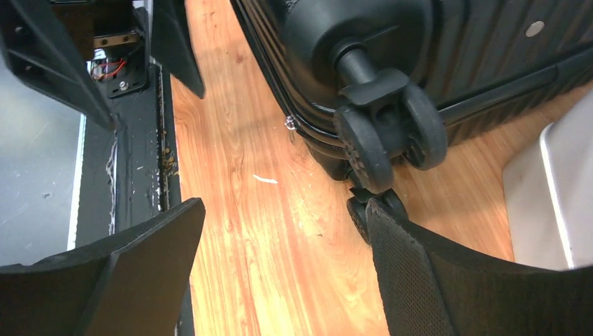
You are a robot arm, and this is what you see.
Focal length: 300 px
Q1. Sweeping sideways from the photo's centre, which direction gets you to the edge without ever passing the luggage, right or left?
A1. left

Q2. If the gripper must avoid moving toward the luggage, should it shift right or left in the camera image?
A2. left

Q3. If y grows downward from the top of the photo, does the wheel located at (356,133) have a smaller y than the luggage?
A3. no

